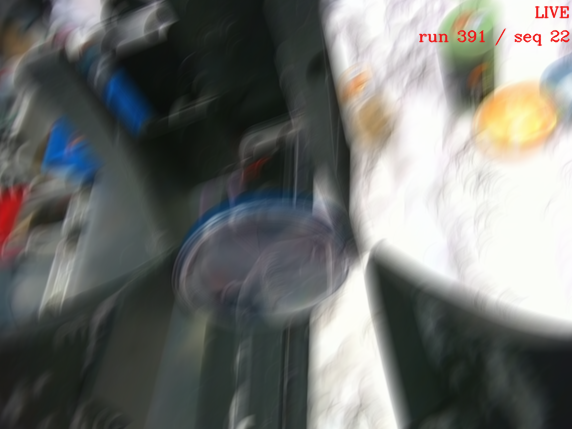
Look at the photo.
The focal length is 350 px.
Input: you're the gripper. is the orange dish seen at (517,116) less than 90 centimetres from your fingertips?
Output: Yes.
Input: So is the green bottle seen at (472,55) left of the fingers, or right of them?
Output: Right.
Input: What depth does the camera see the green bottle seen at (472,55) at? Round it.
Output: Approx. 33 centimetres.
